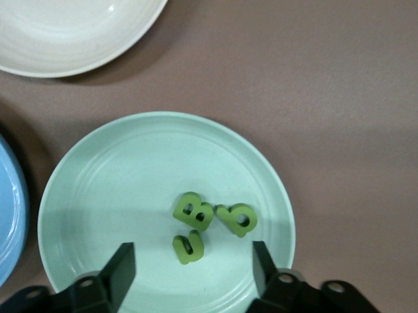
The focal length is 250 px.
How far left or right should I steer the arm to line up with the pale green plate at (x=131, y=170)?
56 millimeters to the left
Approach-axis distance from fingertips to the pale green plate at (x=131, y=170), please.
About 55 millimeters
